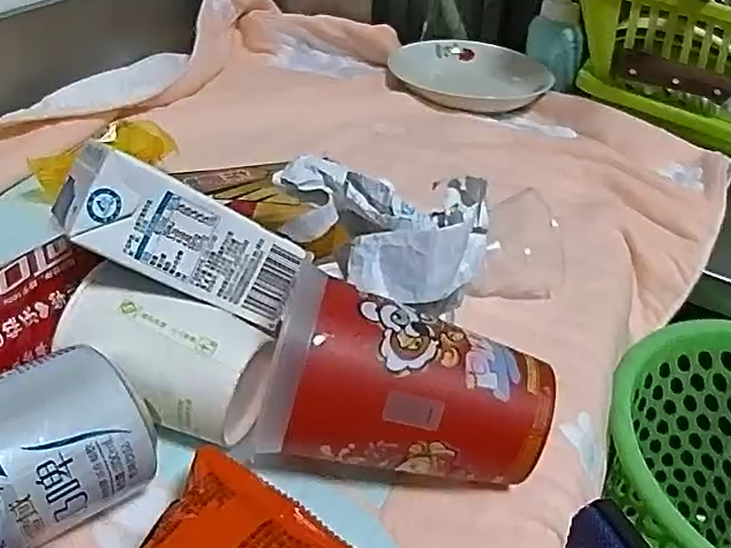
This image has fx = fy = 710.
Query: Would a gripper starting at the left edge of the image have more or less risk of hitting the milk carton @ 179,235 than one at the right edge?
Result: more
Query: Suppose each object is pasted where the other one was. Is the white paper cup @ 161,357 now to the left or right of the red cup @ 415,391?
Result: right
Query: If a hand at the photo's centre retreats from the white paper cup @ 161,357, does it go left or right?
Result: right
